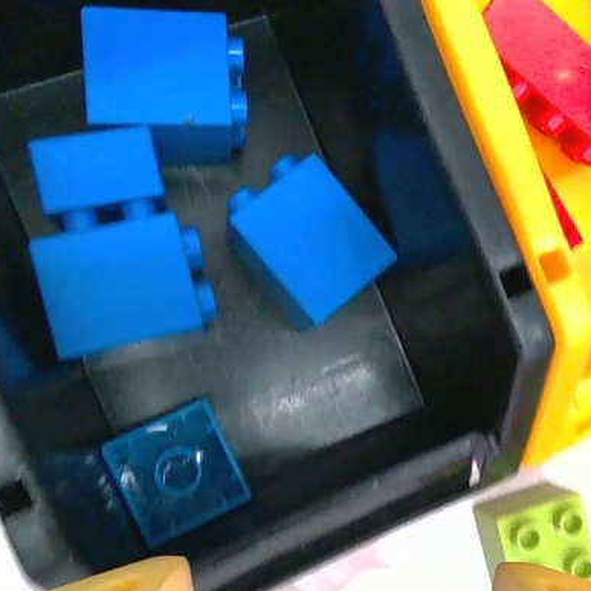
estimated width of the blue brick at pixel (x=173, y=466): 3 cm.
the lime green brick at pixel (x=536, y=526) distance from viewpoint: 19 cm.
